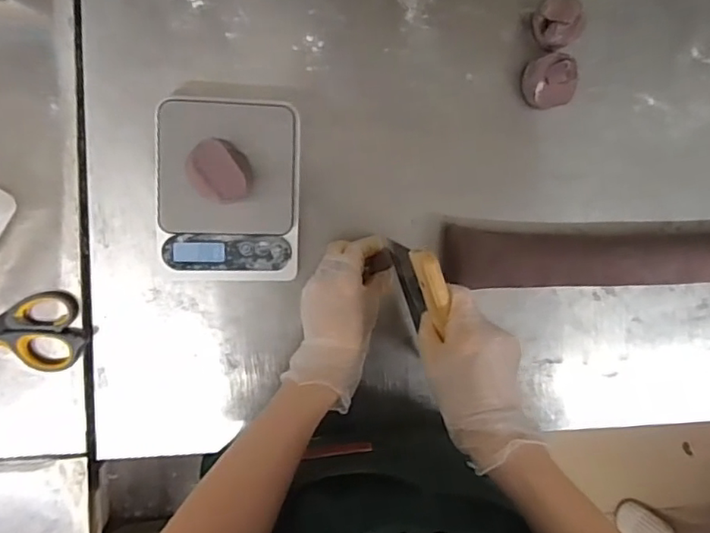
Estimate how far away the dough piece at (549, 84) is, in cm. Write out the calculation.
Endpoints: (520, 81), (578, 80)
True size: about 6.1 cm
Apparent size = sqrt((578 - 520)^2 + (81 - 80)^2) = 58 px
Focal length: about 550 px
Distance = focal length * true size / apparent size = 550 * 6.1 / 58 = 57.8 cm
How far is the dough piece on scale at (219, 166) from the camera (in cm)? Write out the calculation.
Endpoints: (186, 171), (252, 171)
True size: about 6.1 cm
Apparent size = 252 - 186 = 66 px
Distance = focal length * true size / apparent size = 550 * 6.1 / 66 = 50.8 cm
